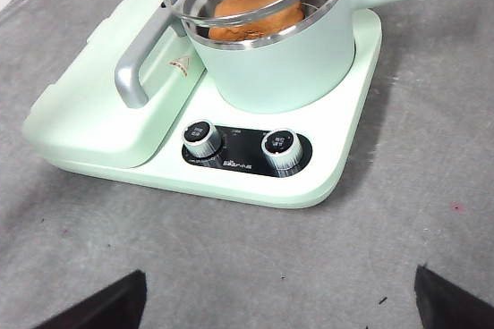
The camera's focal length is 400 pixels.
1. Which is nearer to the fingers' tips: the orange-tan potato at (253, 1) or the steamer at (282, 62)? Use a full sentence.
Of the orange-tan potato at (253, 1) and the steamer at (282, 62), the fingers are closer to the steamer.
